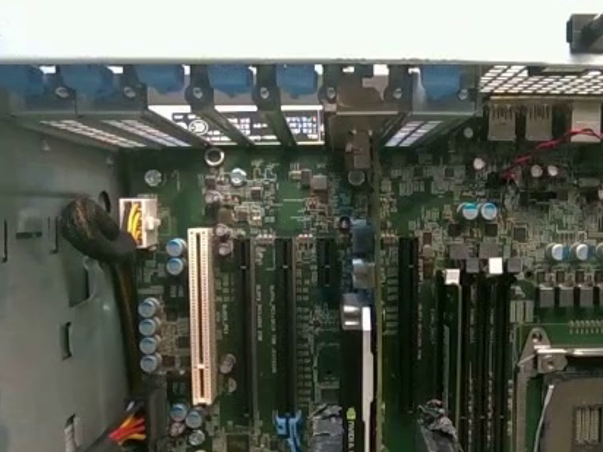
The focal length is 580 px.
<question>Identify whichever of the gpu at x=357, y=385 and the surface at x=291, y=408 lies farther from the camera.</question>
<answer>the surface at x=291, y=408</answer>
<question>Report the point-to-point distance between the gpu at x=357, y=385 and the surface at x=291, y=408.</question>
<answer>8.2 cm</answer>
<question>What's the depth of the surface at x=126, y=40 in this frame?</question>
<answer>14.0 cm</answer>
<question>Give me the range from the camera to the surface at x=581, y=136.</question>
<answer>25.1 cm</answer>
<question>How far apart, point to point, are the surface at x=221, y=287 and the surface at x=126, y=40?</question>
<answer>16.8 cm</answer>
